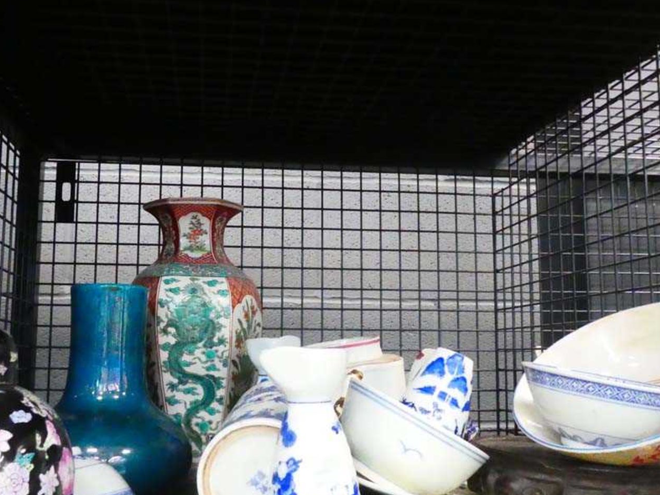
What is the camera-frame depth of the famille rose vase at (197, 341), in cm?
83.6
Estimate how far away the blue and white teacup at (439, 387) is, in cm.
58.6
